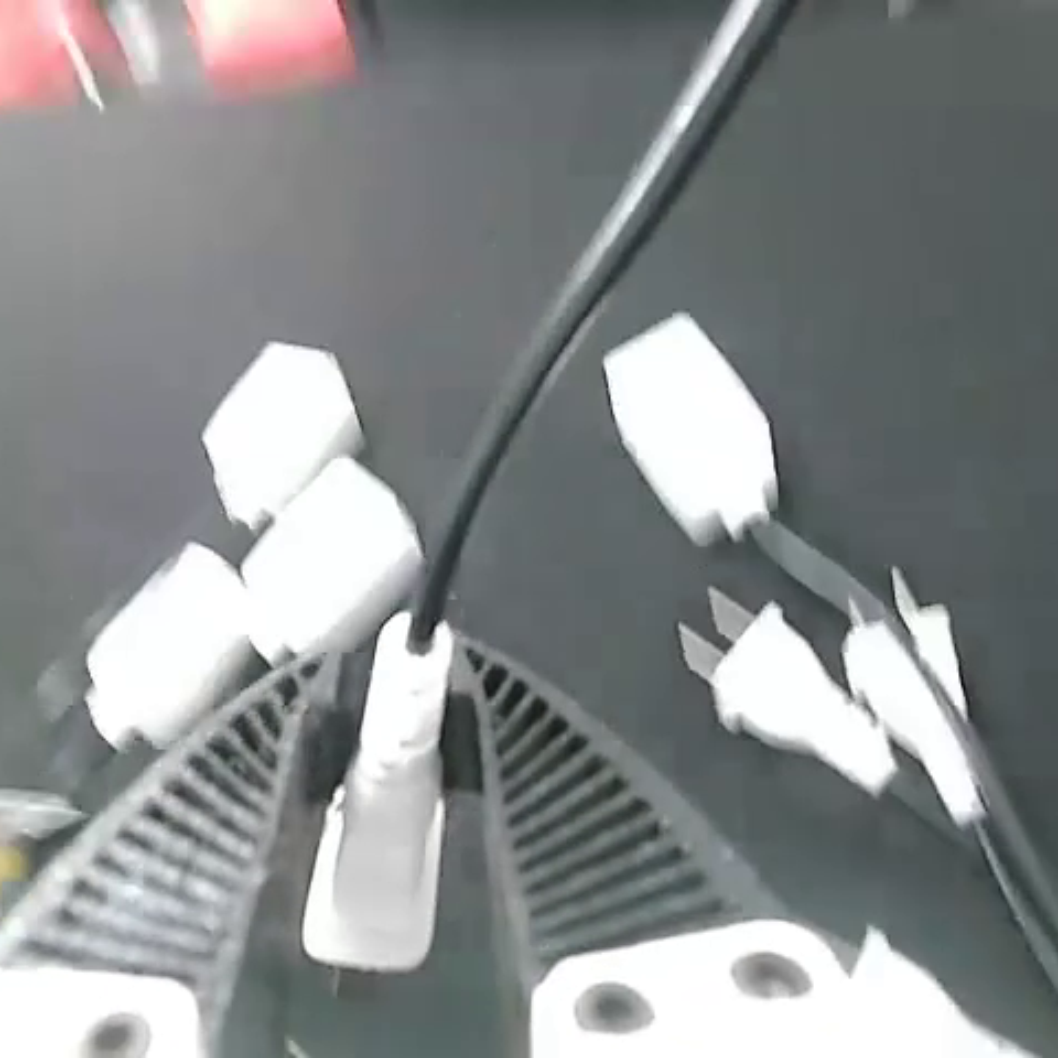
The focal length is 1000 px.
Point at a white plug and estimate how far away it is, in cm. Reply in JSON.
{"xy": [378, 849], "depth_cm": 12.0}
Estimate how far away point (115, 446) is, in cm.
38.0
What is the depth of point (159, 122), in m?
0.51
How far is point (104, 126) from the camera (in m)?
0.53
